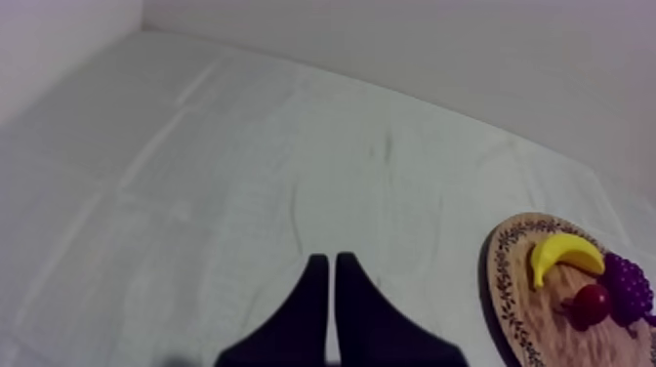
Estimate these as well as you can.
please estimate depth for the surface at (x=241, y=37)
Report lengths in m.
It's about 0.640m away.
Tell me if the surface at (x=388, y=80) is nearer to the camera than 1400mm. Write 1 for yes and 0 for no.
1
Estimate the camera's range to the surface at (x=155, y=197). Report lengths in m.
It's about 0.358m away.
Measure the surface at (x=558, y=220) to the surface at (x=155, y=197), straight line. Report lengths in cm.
Somewhere around 53.5cm.
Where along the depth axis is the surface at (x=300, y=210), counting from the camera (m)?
The depth is 0.393m.
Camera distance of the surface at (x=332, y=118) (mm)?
Estimated at 534mm.
